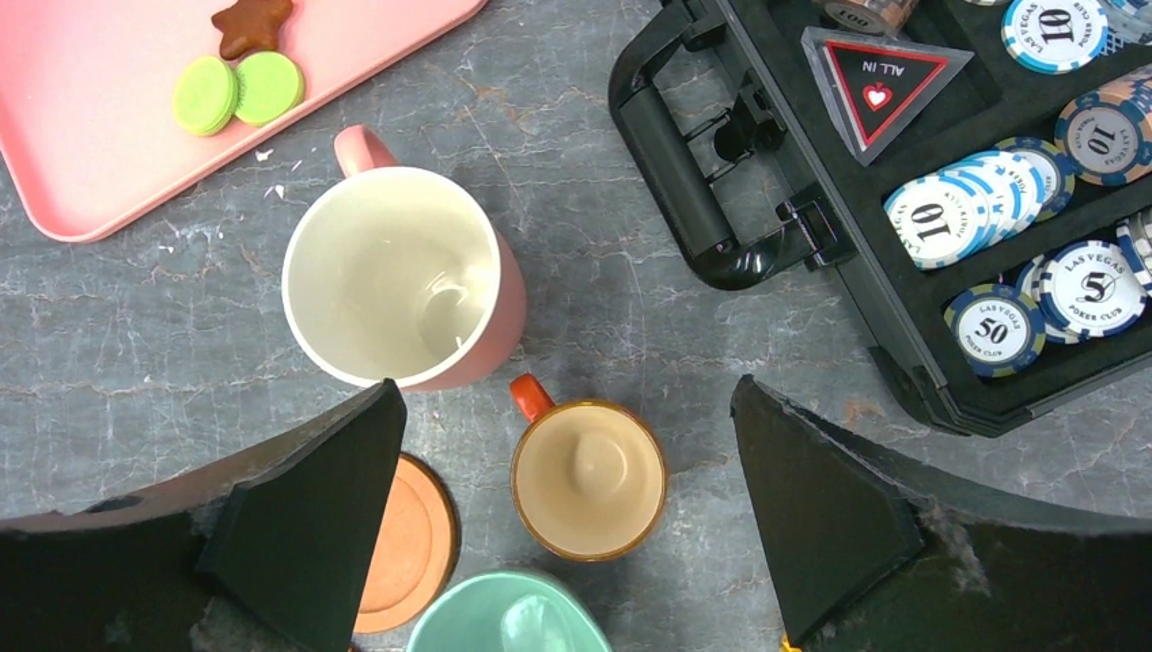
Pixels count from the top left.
[request] Pulling the green round pastry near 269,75 toward the side edge of the photo it's farthest from: left or right?
[reply] Right
[request] Is this statement true or false: the brown cup near 590,472 is not to the right of the green round pastry?
[reply] False
[request] In which direction, right or left, would the pink tray near 102,156 travel across the frame if it were taken away from the middle?
[reply] Left
[request] If the picture were rotated 90 degrees to the left, would the brown cup near 590,472 sit above or below the pink cup near 401,285?
[reply] Above
